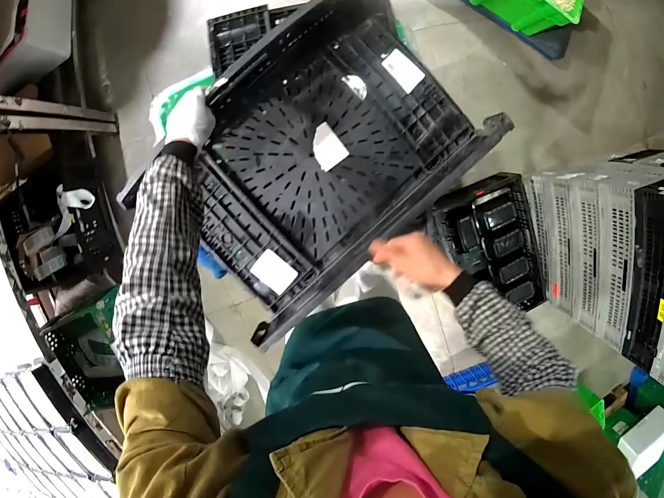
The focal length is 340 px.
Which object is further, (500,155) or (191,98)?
(500,155)

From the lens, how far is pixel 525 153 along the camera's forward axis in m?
1.280

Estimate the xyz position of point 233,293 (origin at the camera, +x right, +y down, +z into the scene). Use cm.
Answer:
(-41.9, 19.3, 137.5)

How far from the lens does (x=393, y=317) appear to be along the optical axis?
0.748m

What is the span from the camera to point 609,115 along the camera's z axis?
3.937 ft

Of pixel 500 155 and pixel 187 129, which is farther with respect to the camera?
pixel 500 155

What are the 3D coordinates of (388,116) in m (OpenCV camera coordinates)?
(0.106, -0.255, 0.605)

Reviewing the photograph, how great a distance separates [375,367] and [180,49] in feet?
4.153

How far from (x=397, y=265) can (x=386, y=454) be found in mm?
288

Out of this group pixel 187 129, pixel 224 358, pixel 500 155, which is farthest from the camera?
pixel 224 358

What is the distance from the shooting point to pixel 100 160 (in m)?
1.044

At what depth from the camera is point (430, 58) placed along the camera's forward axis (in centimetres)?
111.1

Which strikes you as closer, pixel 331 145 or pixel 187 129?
pixel 187 129

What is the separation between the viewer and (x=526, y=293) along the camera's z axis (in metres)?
1.317

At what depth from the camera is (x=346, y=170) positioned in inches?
25.33

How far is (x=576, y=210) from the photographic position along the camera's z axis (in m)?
0.966

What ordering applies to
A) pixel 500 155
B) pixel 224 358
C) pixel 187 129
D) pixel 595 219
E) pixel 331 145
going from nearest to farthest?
pixel 187 129 < pixel 331 145 < pixel 595 219 < pixel 500 155 < pixel 224 358

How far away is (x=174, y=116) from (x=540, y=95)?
5.029 ft

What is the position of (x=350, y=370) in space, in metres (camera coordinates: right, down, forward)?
(0.029, 0.205, 0.539)

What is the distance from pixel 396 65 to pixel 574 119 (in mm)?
1250

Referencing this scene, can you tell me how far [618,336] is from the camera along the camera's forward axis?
83.9cm

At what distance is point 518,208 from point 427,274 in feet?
3.123

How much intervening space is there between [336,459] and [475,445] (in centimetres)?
10.3
